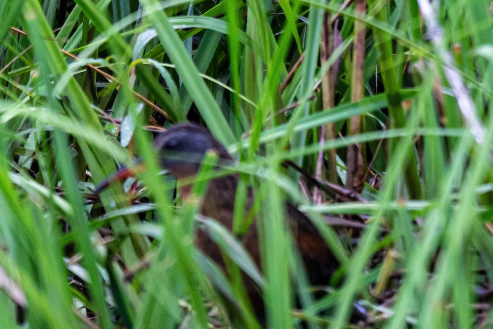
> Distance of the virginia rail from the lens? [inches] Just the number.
30.5
